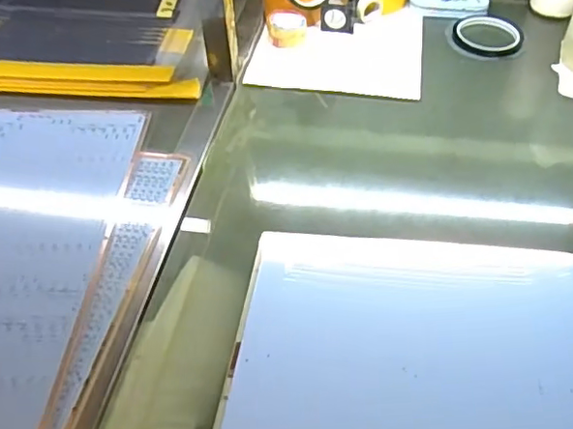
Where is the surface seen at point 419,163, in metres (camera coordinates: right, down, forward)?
(0.140, -0.053, 0.571)

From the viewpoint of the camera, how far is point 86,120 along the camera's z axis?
62.5 centimetres

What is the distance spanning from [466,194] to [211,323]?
27.6cm

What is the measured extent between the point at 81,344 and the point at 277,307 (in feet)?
0.49

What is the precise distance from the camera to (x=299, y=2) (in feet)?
2.35

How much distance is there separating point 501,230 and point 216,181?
11.22 inches

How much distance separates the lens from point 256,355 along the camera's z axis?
414 millimetres

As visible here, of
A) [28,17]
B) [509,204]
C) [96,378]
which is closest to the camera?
[96,378]

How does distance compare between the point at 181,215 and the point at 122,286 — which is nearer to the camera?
the point at 122,286

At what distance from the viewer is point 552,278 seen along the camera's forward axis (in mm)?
457

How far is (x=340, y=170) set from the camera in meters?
0.57

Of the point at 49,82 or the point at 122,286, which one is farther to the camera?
the point at 49,82

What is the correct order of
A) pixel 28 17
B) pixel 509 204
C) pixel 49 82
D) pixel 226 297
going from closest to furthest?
pixel 226 297 → pixel 509 204 → pixel 49 82 → pixel 28 17

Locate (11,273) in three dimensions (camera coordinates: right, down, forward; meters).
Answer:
(-0.229, 0.050, 0.491)

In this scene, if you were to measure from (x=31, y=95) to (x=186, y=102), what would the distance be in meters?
0.17

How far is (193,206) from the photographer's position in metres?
0.55

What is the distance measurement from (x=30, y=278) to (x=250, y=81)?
1.105 feet

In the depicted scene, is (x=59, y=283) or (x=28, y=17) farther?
(x=28, y=17)

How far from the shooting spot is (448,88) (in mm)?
666

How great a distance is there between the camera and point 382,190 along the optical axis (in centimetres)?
55.2

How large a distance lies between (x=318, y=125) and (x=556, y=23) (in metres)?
0.43

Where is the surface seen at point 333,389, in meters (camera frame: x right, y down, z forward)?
(0.035, 0.128, 0.406)

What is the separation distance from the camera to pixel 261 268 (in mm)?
474
